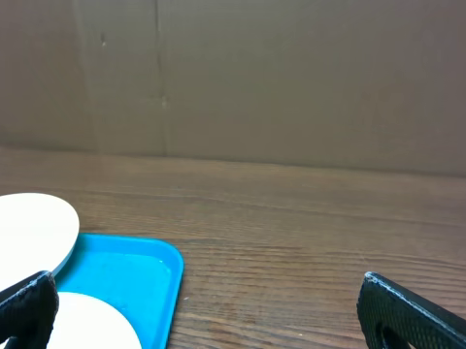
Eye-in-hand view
Question: Would turning the camera to the left make the tray at (121, 269) drift toward the edge of the frame?
Answer: no

Question: Which side edge of the image, left or right, would the white plate at (5, 238) reach if pushed sideways along the longest route out?
Answer: right

